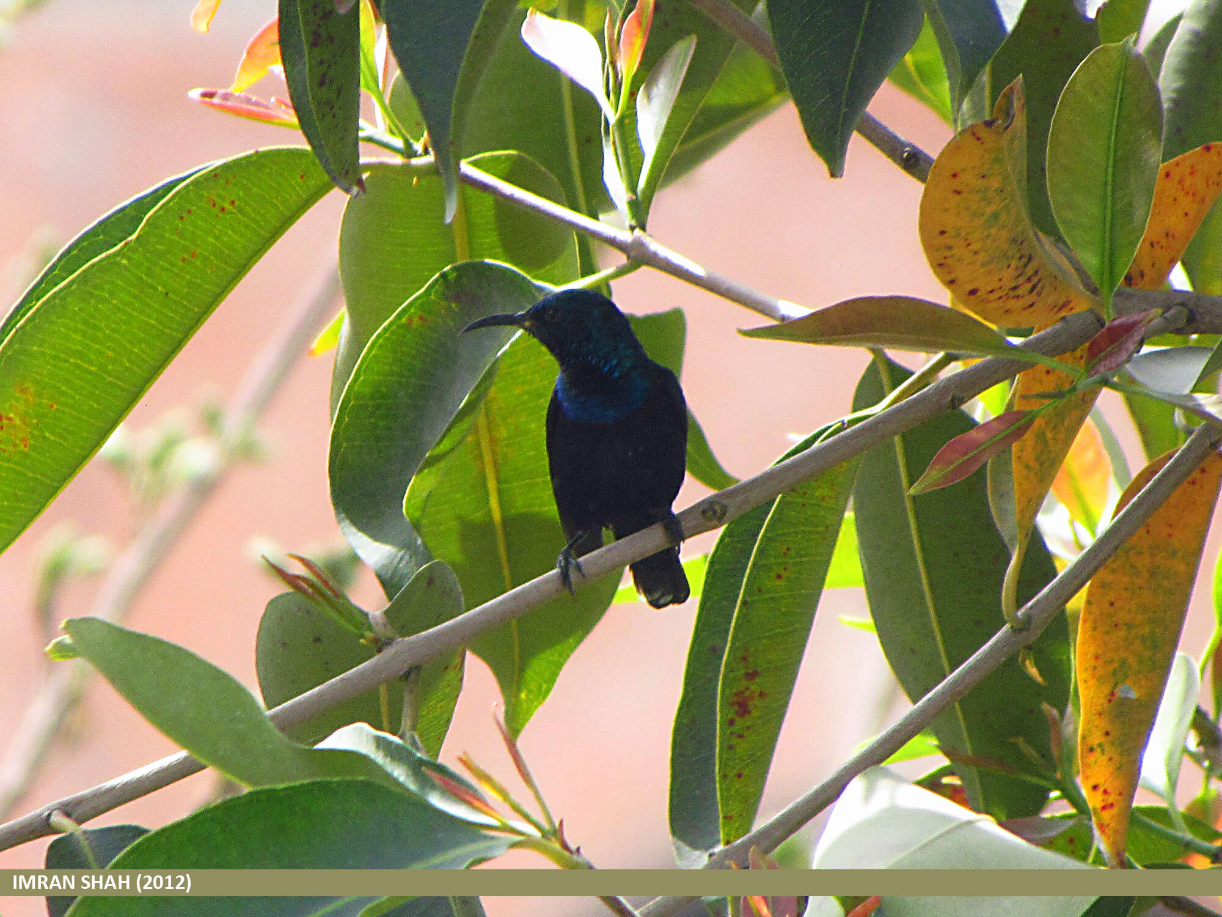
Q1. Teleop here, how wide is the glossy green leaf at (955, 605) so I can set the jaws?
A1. Roughly 4.8 cm.

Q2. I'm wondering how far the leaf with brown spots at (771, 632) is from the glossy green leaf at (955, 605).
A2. Best guess: 5.6 cm.

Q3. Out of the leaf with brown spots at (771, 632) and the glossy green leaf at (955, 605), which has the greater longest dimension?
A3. The glossy green leaf, in real size.

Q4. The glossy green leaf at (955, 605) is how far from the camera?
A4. It's about 44.4 cm away.

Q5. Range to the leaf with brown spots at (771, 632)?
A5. 42.0 cm, roughly.

